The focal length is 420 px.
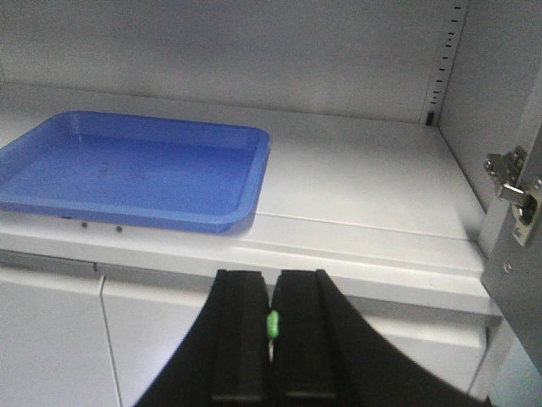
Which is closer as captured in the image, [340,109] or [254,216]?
[254,216]

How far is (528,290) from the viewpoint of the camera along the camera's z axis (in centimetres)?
34.4

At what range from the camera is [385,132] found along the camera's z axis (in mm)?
742

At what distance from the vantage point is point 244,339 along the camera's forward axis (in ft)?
0.280

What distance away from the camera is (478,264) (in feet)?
1.434

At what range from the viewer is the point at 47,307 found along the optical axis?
49.5 centimetres

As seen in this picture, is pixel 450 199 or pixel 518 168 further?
pixel 450 199

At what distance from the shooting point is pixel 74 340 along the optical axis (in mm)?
518

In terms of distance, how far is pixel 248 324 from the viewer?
90mm

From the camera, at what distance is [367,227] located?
48.7 centimetres

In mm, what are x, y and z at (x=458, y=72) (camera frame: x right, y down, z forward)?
(312, -194, 696)

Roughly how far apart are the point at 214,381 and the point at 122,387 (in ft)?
1.842

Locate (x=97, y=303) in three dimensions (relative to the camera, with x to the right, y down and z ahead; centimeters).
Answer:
(-19.6, 13.0, 48.2)

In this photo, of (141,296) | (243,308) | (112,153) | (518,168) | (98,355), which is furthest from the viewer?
(112,153)

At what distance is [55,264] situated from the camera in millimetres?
465

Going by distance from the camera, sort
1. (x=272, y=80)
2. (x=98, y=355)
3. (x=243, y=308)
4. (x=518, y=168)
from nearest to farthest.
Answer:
(x=243, y=308) → (x=518, y=168) → (x=98, y=355) → (x=272, y=80)

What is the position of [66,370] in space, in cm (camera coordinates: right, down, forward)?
(-26.4, 23.6, 55.0)

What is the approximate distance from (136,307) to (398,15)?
60.9 centimetres

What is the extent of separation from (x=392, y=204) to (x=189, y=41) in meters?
0.490

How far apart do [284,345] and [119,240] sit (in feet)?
1.321

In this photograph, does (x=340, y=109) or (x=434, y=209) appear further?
(x=340, y=109)

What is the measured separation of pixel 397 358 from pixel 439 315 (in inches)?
15.42
